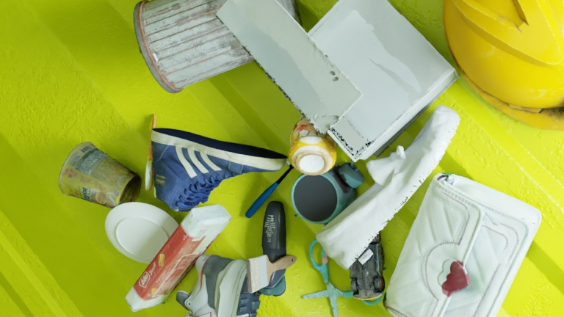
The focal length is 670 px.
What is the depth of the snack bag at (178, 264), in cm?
108.5
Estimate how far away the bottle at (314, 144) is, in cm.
90.7
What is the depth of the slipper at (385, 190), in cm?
86.6
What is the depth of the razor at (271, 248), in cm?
101.1
